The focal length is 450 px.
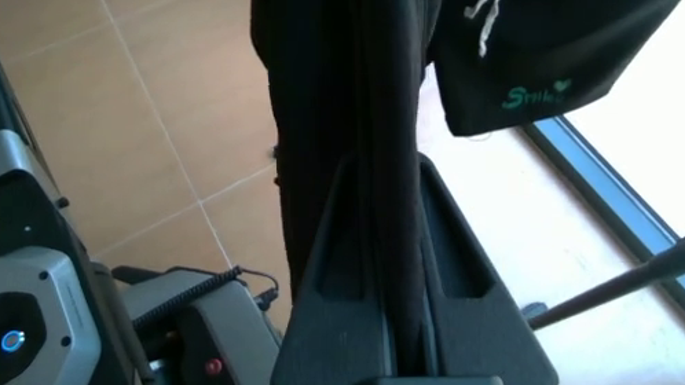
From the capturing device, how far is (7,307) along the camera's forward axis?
0.366m

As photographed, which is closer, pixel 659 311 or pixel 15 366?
pixel 15 366

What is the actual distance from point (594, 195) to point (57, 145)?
60.30 inches

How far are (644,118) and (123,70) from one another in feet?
5.116

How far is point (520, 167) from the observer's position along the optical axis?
4.145 ft

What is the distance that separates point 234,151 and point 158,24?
56.4cm

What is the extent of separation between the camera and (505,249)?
117.3cm

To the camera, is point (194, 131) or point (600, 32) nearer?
point (600, 32)

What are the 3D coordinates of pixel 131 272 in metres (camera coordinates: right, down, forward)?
(-0.443, 0.169, 0.945)

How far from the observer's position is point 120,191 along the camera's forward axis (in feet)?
4.075

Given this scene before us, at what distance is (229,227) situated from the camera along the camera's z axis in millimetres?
1204

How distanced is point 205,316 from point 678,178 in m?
1.262

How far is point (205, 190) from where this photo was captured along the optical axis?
1.244 m

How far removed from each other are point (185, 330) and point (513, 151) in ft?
3.207

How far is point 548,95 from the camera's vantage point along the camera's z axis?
54.9 centimetres

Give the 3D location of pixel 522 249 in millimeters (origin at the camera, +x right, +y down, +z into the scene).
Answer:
(473, 151, 1172)

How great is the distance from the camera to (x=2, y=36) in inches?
57.05

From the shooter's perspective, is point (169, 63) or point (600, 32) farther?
point (169, 63)

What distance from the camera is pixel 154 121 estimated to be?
1.327m

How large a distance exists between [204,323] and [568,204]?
38.58 inches

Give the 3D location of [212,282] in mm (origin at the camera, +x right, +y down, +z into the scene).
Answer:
(-260, 181, 902)
